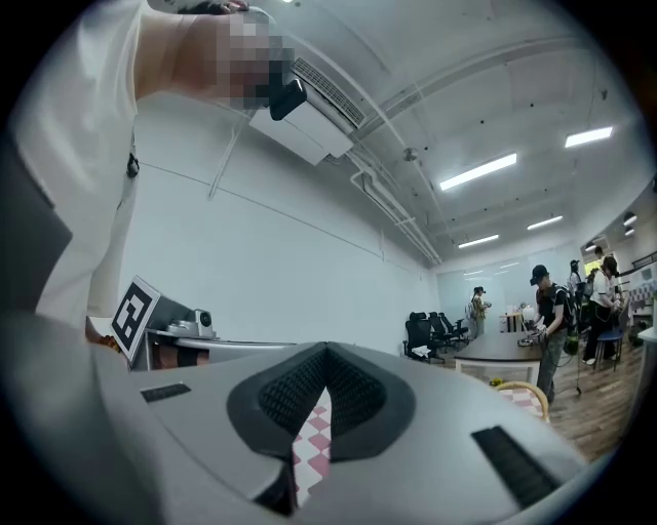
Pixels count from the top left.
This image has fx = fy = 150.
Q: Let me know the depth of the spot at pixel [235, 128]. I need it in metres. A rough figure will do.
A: 1.1 metres
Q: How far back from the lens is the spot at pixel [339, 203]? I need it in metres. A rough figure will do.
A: 2.1 metres
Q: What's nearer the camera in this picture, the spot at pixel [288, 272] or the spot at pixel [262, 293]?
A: The spot at pixel [262, 293]
